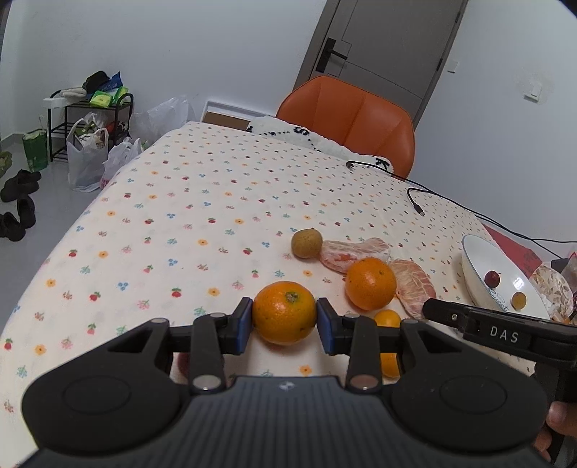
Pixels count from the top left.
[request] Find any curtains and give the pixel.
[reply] not in frame
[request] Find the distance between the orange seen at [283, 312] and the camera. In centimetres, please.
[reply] 13.5 cm
